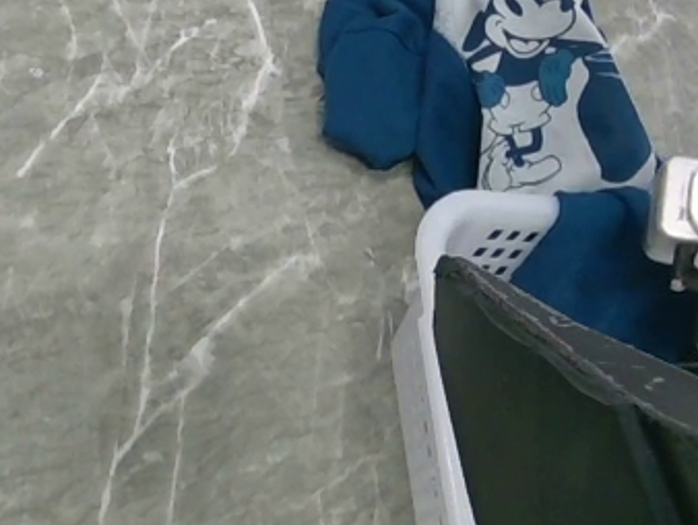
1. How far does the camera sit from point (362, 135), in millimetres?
Around 485 mm.
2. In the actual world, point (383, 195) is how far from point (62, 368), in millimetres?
~218 mm
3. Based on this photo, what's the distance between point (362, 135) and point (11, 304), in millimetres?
~225 mm
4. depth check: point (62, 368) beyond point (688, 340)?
no
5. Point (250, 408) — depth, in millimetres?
About 406 mm.
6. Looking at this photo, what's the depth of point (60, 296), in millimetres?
383 mm from the camera.
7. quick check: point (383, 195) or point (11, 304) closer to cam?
Should be point (11, 304).
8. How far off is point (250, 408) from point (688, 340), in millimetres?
Close to 225 mm.
